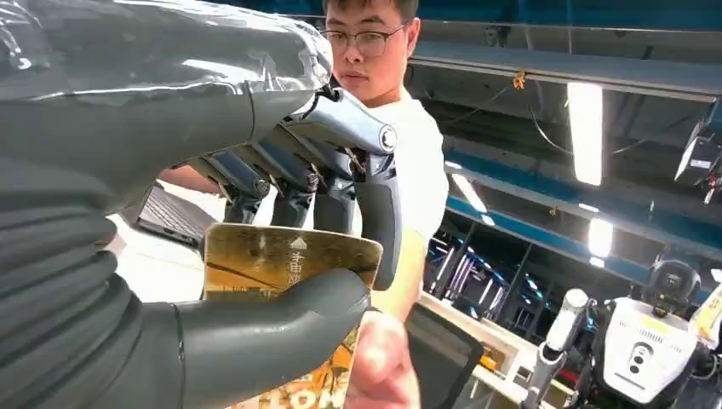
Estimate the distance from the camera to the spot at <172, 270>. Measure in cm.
approx. 45.1 cm
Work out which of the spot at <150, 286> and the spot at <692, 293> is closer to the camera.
the spot at <150, 286>
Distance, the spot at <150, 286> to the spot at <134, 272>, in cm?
approx. 2.6 cm
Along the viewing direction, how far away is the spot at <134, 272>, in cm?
approx. 41.9 cm
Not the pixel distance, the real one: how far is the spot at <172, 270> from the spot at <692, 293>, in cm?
approx. 198.5 cm
